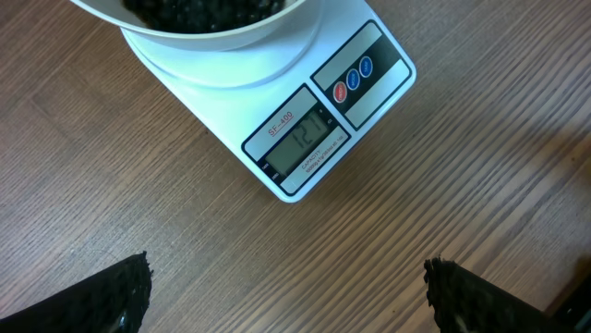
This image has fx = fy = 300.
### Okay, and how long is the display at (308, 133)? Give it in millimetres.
Measured end to end, the display at (308, 133) is approximately 51 mm.

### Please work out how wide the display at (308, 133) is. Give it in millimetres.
The display at (308, 133) measures 21 mm across.

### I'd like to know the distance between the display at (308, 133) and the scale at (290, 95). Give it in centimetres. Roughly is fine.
The direct distance between the display at (308, 133) and the scale at (290, 95) works out to 3 cm.

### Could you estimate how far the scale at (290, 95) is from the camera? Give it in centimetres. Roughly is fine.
In this image, the depth of the scale at (290, 95) is roughly 22 cm.

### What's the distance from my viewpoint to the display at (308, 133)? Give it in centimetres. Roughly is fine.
Along the camera's viewing axis, the display at (308, 133) is 23 cm out.

